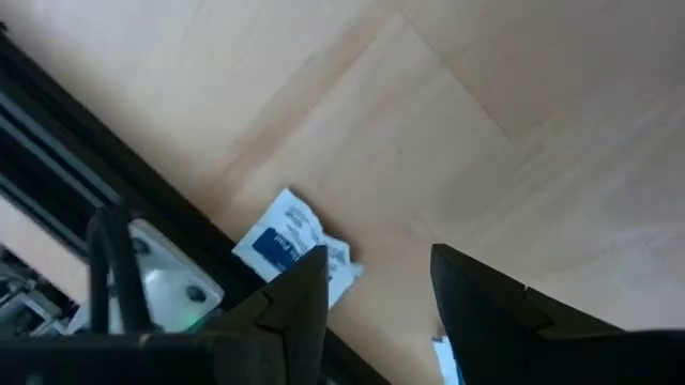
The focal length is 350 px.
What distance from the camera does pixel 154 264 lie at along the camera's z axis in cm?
14.3

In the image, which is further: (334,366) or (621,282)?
(334,366)

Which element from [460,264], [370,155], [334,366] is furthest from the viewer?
[334,366]

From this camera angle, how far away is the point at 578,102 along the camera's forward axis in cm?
8.5

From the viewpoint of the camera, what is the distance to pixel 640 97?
3.18 inches

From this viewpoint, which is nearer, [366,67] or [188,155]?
[366,67]

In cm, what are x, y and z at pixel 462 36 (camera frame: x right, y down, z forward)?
(2.9, -4.0, 8.7)

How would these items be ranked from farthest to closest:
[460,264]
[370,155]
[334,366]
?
[334,366] > [370,155] > [460,264]

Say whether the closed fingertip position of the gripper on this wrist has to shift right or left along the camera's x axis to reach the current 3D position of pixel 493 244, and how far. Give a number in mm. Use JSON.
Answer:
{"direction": "right", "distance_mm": 39}

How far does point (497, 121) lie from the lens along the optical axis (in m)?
0.094

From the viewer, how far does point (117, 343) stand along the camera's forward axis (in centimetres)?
3.5

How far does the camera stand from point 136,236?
0.449 ft

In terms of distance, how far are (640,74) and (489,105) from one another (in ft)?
0.106

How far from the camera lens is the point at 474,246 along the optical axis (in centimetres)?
11.7

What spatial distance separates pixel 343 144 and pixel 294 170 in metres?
0.023

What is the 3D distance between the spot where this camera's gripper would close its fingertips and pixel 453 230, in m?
0.028

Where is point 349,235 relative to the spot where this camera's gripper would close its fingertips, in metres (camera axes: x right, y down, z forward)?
(-0.009, -0.004, 0.024)

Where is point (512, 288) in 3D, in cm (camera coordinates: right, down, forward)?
(3.6, 2.0, 7.4)

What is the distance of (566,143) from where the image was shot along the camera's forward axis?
91 mm

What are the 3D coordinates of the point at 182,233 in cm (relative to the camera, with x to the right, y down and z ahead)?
(-6.8, 1.6, 14.4)

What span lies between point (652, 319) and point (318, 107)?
0.413ft

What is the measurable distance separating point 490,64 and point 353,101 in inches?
1.53

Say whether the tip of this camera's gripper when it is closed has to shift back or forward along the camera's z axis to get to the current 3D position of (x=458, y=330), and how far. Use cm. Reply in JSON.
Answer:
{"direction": "back", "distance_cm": 2.4}

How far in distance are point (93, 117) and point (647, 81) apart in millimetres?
188

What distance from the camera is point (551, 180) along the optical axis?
0.097m

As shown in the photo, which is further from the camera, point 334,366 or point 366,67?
point 334,366

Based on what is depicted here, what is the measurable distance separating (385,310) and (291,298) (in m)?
0.088
